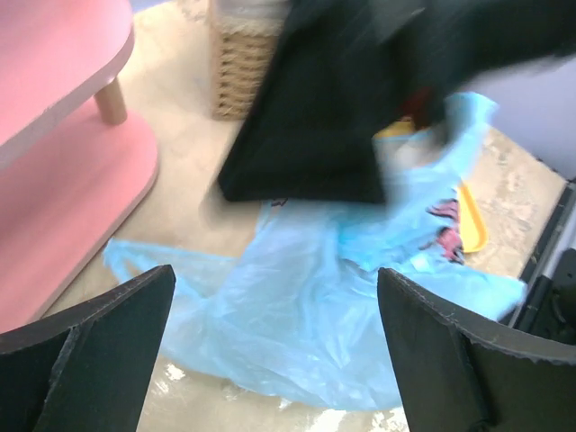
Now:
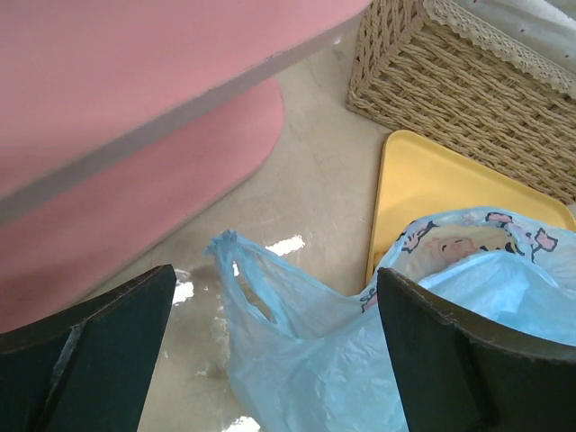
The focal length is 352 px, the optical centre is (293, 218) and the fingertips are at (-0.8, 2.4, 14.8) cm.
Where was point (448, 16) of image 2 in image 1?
[232, 27]
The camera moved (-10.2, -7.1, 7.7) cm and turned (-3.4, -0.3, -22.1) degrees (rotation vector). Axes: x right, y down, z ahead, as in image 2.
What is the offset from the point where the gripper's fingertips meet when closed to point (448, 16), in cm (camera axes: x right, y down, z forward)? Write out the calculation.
Match in image 1: (232, 27)
Lens distortion: small
Corrected for the turn = (232, 27) rotated by (3.4, 0.3, 22.1) degrees = (315, -10)
Disparity in x = 315 - 448 = -133 px
Pixels from centre = 315 - 293 = 22 px
Depth = (focal length * move right - pixels from centre * move ahead) / disparity = (352 * (-10.2) - 22 * 7.7) / (-133) = (-3590.4 - 169.4) / (-133) = -3759.8 / (-133) = 28.3 cm
Right of the camera ~ 12.6 cm
Down from the camera ~ -16.5 cm
From the fingertips = (right, down, depth) - fingertips = (12.6, -16.5, 28.3) - (-0.8, 2.4, 14.8) = (13.4, -18.9, 13.5) cm
Would closing now pinch that exact spot? no
